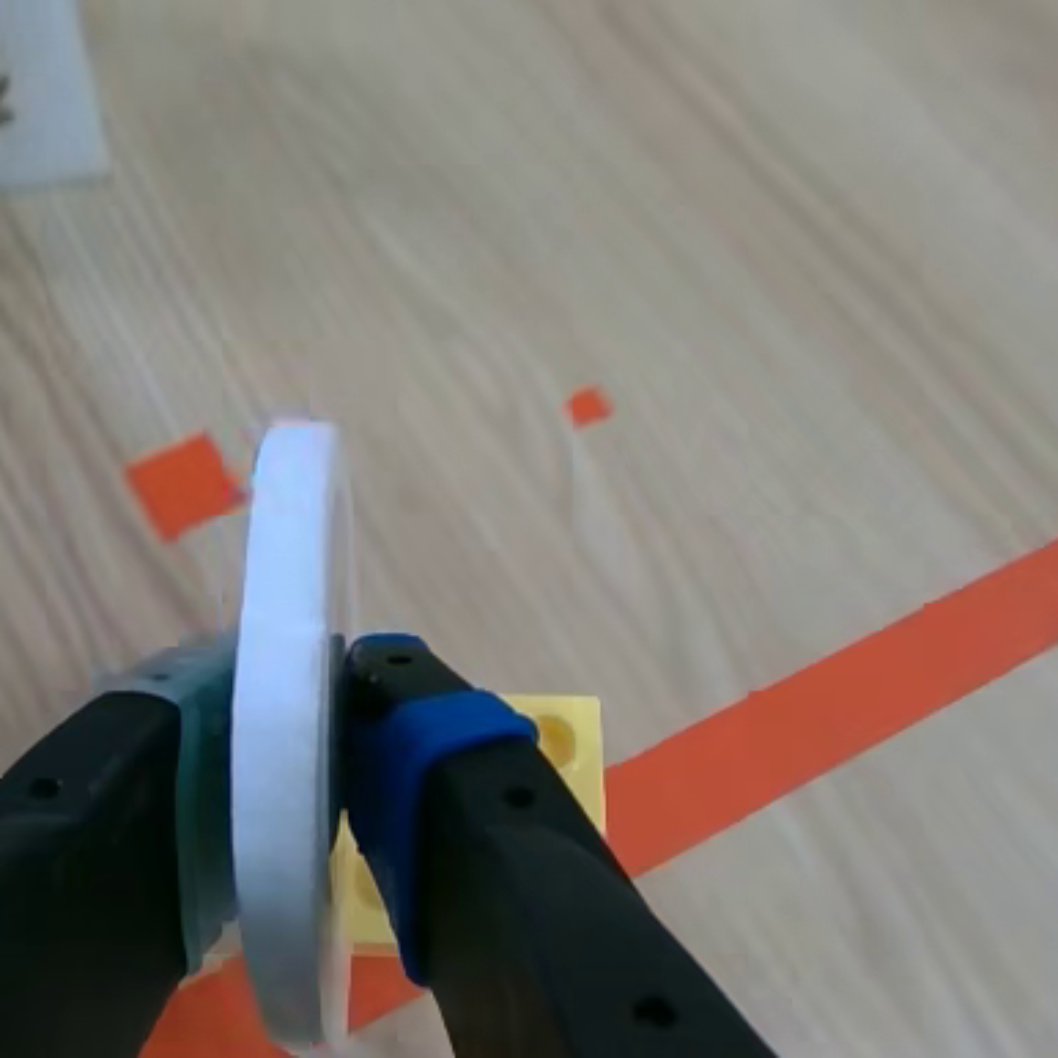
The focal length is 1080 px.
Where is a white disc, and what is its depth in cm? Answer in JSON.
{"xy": [297, 549], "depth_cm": 9.9}
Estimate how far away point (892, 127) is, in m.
0.295
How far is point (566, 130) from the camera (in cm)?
28.1
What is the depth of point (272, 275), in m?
0.249
